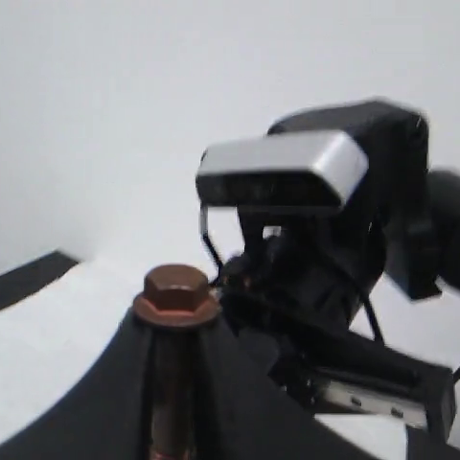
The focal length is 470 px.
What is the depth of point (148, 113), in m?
0.711
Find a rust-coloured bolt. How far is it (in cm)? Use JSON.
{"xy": [175, 299], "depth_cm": 10.7}
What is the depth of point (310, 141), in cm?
20.3
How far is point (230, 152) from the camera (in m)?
0.214
